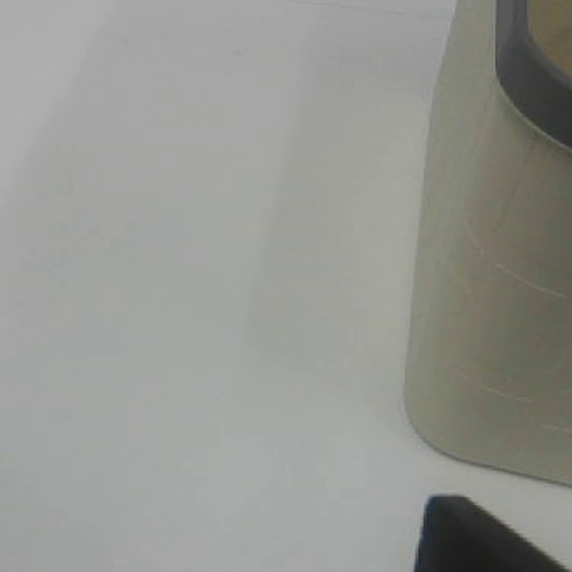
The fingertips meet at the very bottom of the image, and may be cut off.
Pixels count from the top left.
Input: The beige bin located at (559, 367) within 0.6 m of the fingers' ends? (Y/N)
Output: Y.
